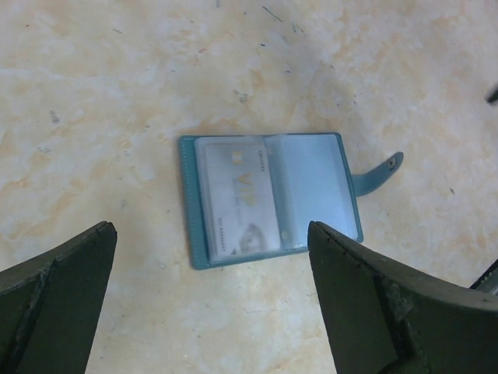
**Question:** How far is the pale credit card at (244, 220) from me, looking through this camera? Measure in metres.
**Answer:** It's 0.261 metres away.

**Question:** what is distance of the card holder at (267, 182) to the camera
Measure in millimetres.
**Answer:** Approximately 276 millimetres.

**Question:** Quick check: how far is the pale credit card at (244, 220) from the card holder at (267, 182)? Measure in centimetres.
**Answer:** roughly 3.9 centimetres

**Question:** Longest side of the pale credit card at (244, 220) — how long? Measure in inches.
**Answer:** I make the pale credit card at (244, 220) about 3.5 inches.

